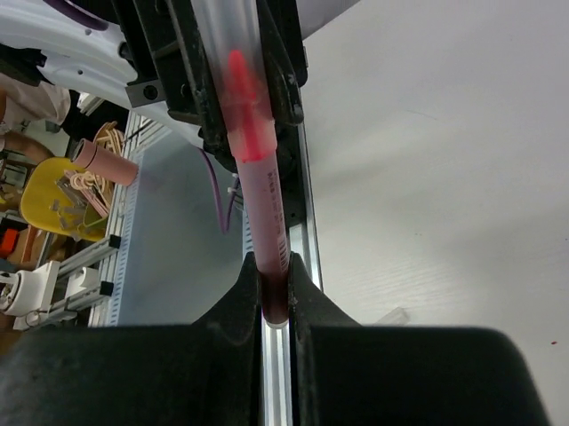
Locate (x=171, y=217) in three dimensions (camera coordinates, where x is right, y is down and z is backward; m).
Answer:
(-0.222, 0.008, -0.691)

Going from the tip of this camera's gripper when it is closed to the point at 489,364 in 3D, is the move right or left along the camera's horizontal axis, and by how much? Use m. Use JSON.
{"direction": "right", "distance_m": 0.021}

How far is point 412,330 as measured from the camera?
3.5 centimetres

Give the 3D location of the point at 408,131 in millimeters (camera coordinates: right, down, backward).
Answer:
(154, -101, -424)

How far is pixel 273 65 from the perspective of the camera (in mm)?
74

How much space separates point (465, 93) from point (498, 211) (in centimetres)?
15.0

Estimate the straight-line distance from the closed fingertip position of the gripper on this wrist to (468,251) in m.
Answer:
0.263

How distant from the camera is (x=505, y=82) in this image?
0.370m

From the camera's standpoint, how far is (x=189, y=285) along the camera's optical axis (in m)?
0.583

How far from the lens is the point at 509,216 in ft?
1.064

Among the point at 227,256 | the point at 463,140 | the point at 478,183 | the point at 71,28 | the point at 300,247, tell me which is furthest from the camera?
the point at 227,256

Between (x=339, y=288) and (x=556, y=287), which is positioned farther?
(x=339, y=288)

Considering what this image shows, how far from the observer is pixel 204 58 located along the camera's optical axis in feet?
0.240

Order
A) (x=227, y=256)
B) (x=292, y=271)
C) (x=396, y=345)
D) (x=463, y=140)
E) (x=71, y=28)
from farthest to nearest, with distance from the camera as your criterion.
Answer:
(x=227, y=256)
(x=463, y=140)
(x=71, y=28)
(x=292, y=271)
(x=396, y=345)

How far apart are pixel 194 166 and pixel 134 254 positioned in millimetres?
227

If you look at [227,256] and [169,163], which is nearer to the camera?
[227,256]

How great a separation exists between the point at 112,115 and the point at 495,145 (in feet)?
4.646

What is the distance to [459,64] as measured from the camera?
1.353ft

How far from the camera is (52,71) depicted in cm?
37.1

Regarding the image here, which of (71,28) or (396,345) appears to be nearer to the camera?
(396,345)

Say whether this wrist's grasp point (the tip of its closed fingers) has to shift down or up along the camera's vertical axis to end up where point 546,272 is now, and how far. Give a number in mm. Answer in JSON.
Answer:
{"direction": "down", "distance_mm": 30}

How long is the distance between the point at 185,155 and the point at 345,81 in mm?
379

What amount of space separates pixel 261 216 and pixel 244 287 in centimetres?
2.2

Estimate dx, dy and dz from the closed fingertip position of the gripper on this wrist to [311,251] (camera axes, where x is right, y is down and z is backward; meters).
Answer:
(0.039, 0.028, -0.303)

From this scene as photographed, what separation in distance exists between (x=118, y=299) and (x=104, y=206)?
3.250 ft

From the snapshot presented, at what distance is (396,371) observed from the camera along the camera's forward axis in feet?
0.105

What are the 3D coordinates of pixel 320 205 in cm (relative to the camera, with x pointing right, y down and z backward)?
(5.1, -1.2, -47.1)
